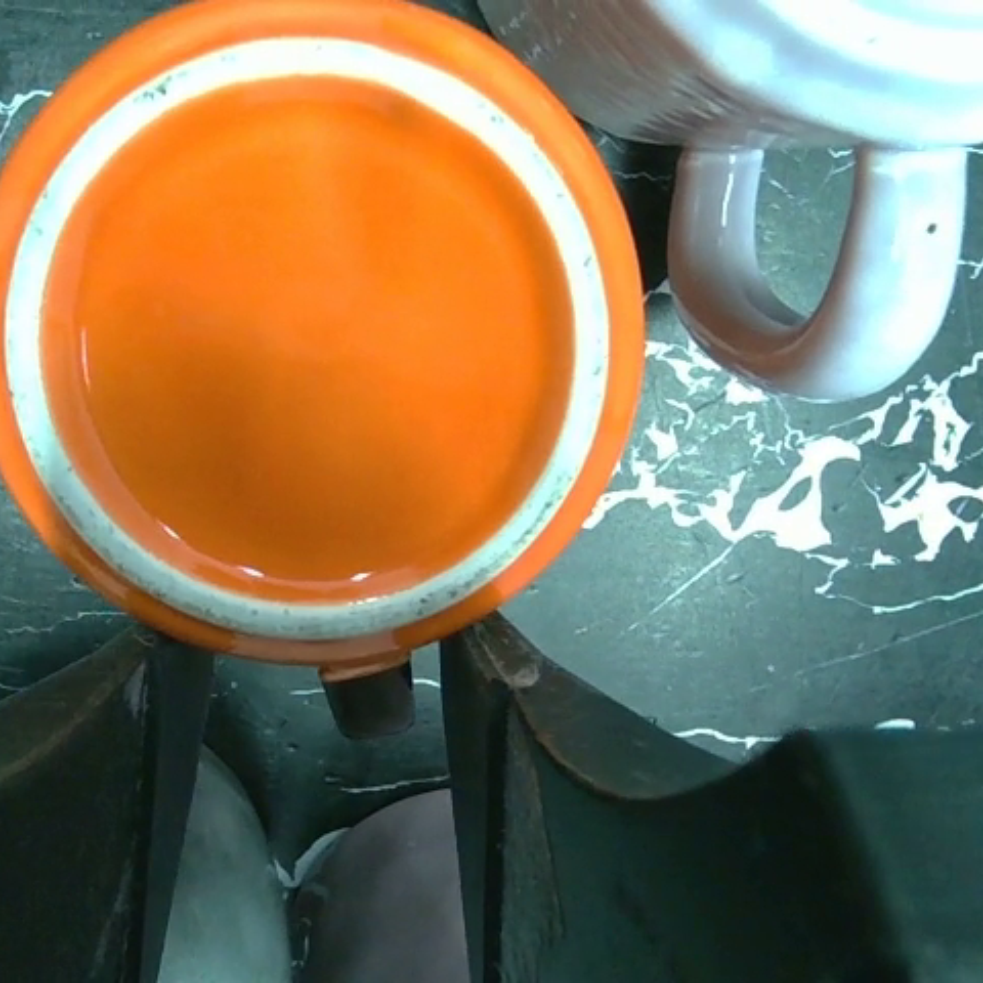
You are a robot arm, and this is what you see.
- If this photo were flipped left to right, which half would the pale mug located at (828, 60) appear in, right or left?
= left
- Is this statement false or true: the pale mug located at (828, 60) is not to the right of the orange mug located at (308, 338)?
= false
